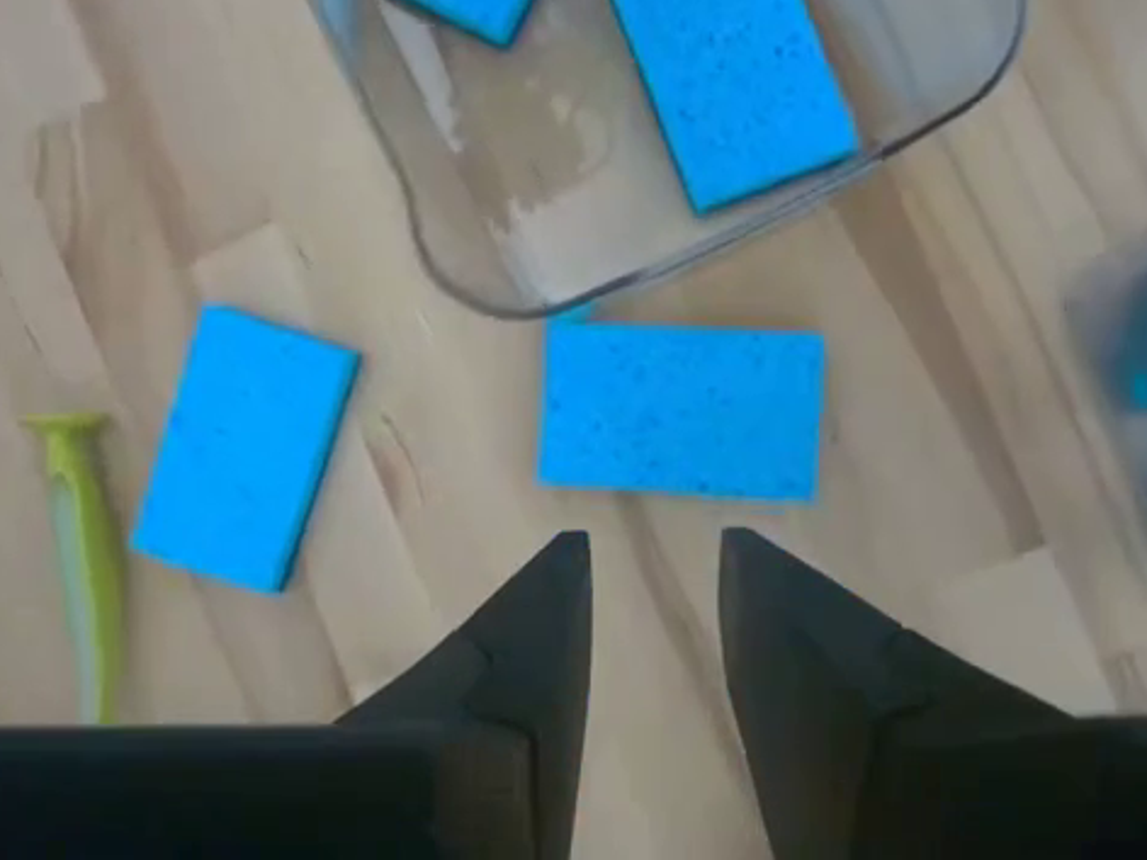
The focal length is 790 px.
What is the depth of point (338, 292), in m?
0.32
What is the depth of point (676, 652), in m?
0.31
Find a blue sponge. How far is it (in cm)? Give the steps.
Location: (268, 377)
Edge pixels: (201, 574), (283, 329)
Apparent span = √((283 - 201)² + (574 - 329)²) = 258 px
Actual span ≈ 10.2 cm
Depth = focal length × actual span / apparent span = 790 × 10.2 / 258 = 31.2 cm
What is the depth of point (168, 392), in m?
0.33
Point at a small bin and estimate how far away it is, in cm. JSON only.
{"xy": [555, 219], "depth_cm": 31.1}
